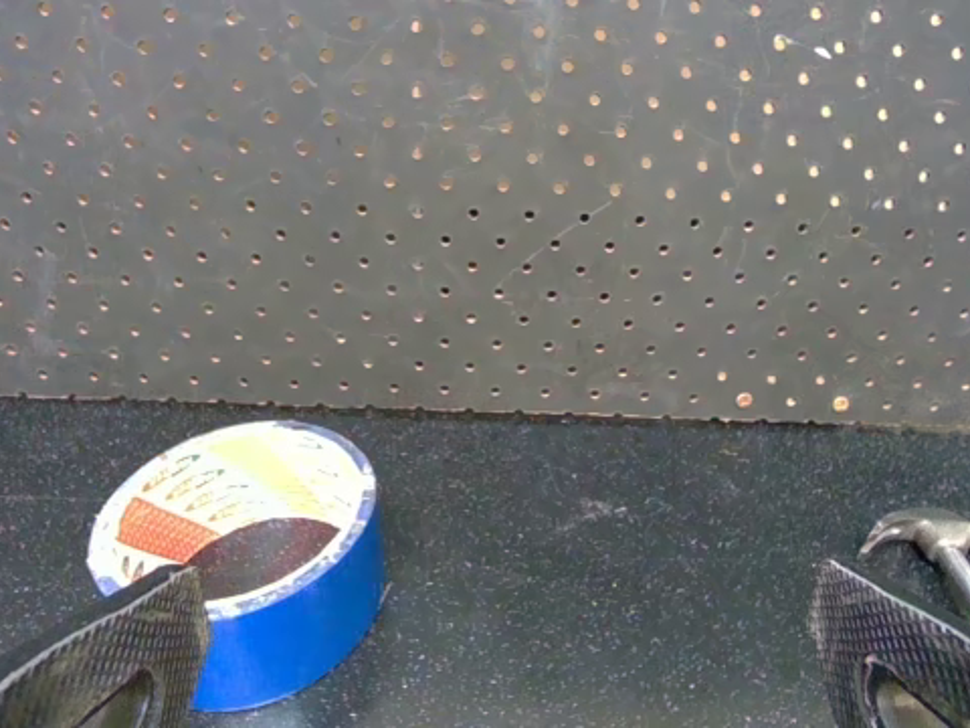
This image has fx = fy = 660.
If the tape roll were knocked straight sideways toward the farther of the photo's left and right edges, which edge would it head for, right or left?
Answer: right
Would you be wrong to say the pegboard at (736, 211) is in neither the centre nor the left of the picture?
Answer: no
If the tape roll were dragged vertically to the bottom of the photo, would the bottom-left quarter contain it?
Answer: yes
